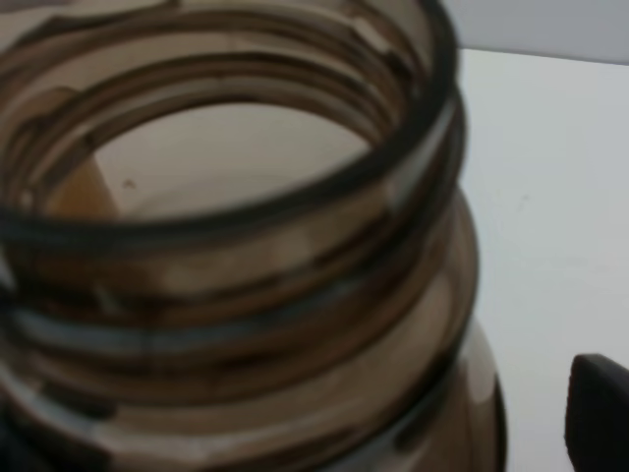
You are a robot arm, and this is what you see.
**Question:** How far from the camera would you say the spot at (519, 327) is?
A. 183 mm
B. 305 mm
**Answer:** B.

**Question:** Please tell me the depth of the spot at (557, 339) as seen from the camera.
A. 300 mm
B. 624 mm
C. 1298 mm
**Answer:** A.

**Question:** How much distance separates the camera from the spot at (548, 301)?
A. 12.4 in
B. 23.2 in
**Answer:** A.

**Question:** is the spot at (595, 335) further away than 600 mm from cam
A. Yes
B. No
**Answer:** B.

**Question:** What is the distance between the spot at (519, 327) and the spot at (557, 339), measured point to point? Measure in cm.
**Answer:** 1.9 cm.

